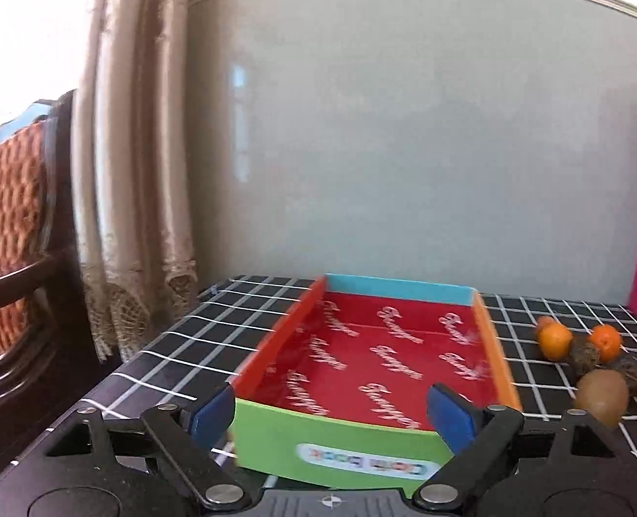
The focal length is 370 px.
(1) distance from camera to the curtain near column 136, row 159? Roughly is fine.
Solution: approximately 53 centimetres
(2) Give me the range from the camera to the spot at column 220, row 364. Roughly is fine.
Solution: approximately 33 centimetres
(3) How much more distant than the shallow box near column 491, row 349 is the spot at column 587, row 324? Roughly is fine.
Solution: approximately 14 centimetres
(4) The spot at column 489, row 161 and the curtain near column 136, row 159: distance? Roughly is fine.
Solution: approximately 55 centimetres
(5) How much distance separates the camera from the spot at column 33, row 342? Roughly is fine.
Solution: approximately 52 centimetres
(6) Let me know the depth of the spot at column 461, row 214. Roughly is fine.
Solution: approximately 53 centimetres
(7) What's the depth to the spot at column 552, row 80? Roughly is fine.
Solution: approximately 44 centimetres
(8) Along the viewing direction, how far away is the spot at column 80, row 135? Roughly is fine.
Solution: approximately 48 centimetres
